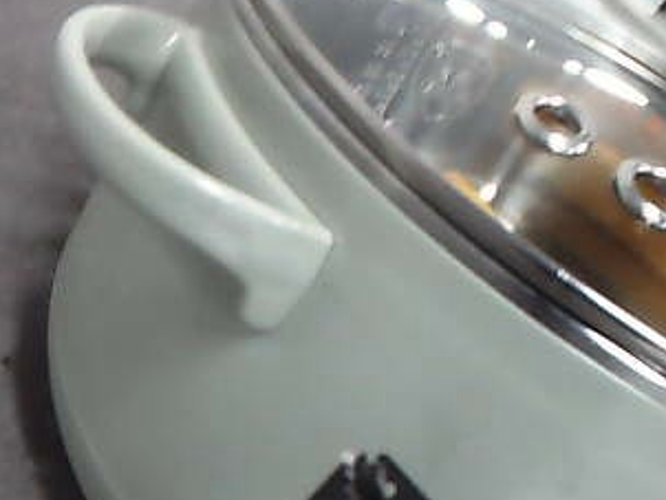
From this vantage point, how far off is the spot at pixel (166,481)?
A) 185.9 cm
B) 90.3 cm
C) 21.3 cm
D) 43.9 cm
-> C)
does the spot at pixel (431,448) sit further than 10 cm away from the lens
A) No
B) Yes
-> B)
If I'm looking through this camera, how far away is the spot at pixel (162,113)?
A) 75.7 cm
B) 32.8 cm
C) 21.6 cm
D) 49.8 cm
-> C)
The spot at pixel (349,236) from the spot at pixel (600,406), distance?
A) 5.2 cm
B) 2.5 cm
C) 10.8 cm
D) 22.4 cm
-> A)
